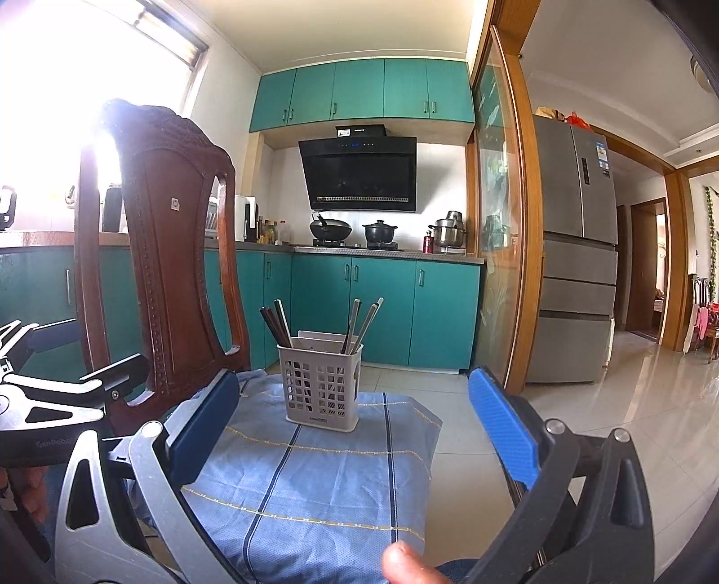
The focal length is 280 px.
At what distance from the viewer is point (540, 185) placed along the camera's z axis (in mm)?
1121

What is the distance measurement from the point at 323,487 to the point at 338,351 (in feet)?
0.836

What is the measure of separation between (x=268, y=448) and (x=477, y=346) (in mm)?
1567

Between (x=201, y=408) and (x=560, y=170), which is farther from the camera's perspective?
(x=560, y=170)

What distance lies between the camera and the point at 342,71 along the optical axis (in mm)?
1715

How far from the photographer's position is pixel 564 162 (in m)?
1.271

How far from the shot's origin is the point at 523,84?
1.005 m

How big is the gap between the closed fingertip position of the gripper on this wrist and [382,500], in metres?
0.283

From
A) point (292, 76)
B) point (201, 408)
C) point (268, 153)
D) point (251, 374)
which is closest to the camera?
point (201, 408)

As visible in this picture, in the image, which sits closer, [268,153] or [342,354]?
[342,354]

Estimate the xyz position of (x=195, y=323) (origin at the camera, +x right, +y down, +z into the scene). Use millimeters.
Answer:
(-306, 61, 465)

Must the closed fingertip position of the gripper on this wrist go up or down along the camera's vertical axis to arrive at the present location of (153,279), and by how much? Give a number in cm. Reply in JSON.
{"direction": "up", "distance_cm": 5.7}

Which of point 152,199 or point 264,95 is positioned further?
point 264,95

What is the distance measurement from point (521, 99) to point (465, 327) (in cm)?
145.9

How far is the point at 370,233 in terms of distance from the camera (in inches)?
78.10

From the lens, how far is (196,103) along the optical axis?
128.0 centimetres

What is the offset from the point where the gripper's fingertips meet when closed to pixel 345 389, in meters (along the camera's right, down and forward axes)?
(-0.018, 0.127, 0.317)

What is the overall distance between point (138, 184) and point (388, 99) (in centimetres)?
194.4

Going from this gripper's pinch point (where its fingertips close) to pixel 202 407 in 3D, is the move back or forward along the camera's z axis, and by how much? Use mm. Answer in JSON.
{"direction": "back", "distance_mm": 46}

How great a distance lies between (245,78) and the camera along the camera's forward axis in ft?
5.468

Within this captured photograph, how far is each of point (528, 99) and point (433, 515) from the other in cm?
195.1

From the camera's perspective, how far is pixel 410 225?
219.1 cm

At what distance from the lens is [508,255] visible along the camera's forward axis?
118.0 centimetres

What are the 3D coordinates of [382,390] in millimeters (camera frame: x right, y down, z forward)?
(152, 561, 1511)

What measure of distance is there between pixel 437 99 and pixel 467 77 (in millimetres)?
386

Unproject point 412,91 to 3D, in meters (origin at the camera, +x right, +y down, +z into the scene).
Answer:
(0.426, -1.491, 1.640)

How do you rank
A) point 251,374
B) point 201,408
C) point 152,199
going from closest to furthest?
1. point 201,408
2. point 152,199
3. point 251,374
